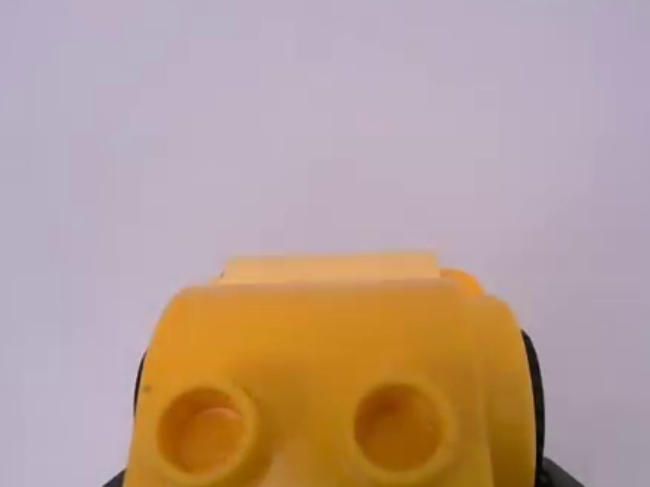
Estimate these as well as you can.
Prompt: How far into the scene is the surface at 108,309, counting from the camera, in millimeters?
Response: 220 mm

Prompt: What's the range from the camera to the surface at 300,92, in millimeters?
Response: 262 mm

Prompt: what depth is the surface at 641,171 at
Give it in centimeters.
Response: 25.6 cm

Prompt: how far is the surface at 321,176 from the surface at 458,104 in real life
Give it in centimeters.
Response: 7.3 cm

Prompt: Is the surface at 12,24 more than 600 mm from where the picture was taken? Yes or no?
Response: no

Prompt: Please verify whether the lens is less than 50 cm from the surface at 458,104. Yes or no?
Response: yes

